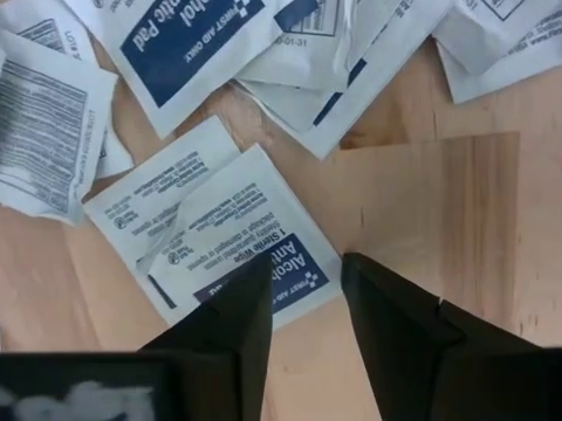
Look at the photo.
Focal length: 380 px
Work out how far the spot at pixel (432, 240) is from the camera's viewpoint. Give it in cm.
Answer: That's 10.3 centimetres.
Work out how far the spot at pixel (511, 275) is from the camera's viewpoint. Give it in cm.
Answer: That's 10.3 centimetres.
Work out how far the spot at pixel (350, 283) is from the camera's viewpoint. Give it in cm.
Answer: That's 10.4 centimetres.
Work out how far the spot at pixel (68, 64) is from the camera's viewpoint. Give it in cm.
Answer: That's 9.8 centimetres.
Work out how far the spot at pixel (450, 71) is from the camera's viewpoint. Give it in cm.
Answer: That's 8.7 centimetres.
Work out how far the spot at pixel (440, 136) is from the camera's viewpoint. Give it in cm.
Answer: That's 9.4 centimetres.
